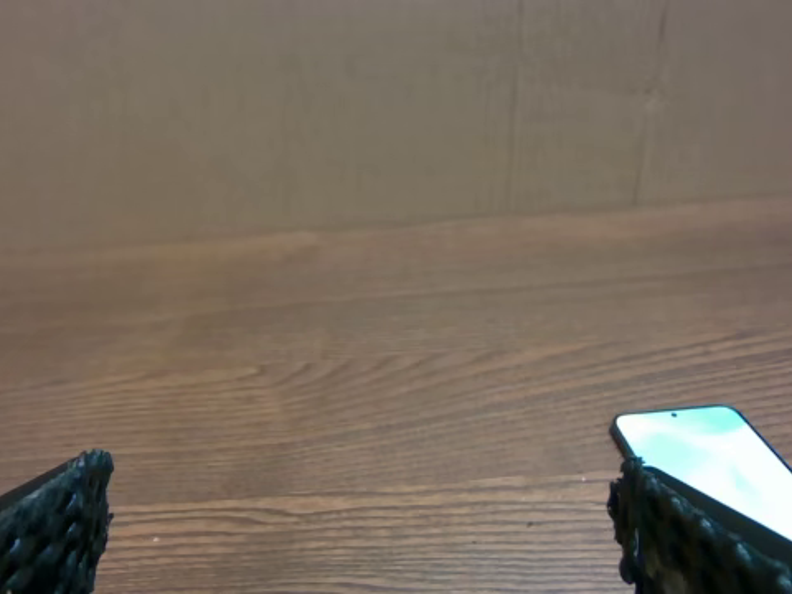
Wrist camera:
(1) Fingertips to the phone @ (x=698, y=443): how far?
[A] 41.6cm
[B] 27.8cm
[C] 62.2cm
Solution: [B] 27.8cm
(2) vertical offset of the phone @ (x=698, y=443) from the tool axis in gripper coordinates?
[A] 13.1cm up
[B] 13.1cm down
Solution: [B] 13.1cm down
